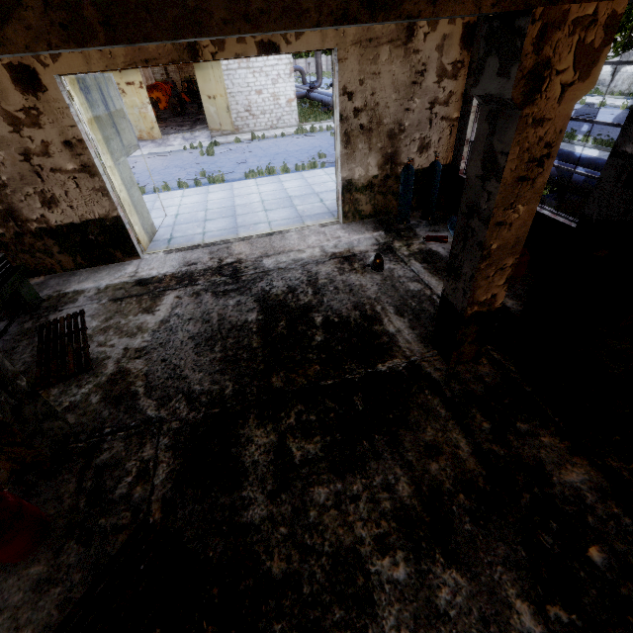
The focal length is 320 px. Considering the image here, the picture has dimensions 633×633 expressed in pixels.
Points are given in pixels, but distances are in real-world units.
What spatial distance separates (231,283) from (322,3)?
5.56m

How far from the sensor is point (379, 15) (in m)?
2.21

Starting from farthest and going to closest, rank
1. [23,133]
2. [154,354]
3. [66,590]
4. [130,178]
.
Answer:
[130,178] > [23,133] > [154,354] > [66,590]

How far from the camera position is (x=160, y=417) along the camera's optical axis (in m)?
4.50

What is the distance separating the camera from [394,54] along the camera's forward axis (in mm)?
7004

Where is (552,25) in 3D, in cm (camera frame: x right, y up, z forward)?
(178, 219, 238)

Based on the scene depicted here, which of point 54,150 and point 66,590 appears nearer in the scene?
point 66,590

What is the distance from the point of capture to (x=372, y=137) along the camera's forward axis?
7941 mm

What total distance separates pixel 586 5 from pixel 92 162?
27.3ft

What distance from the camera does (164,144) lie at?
21344 millimetres

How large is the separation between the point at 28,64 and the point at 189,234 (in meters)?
4.61

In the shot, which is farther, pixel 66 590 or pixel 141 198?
pixel 141 198

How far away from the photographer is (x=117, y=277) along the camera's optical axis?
305 inches

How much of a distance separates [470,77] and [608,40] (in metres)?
6.17

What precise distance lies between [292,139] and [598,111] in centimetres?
1876

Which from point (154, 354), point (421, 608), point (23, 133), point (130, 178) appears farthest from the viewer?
point (130, 178)

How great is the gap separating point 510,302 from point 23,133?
10089mm

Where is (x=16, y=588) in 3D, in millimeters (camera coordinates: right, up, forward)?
(-2936, -2665, 3096)

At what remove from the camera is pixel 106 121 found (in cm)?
764

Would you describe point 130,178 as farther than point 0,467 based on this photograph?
Yes

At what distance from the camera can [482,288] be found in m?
3.92

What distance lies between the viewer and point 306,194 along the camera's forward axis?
11.7 metres

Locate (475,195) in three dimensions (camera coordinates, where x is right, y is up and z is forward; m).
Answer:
(1.74, 1.33, 3.47)
